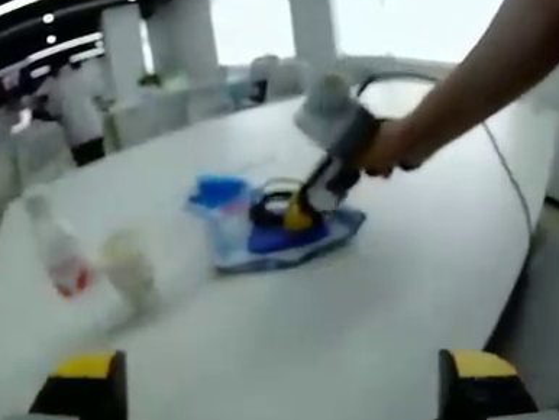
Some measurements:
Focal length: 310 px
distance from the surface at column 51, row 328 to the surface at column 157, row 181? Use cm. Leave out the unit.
44.9
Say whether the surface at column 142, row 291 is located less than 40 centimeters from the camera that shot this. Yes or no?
yes
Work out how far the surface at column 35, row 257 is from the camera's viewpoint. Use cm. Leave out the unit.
45.7
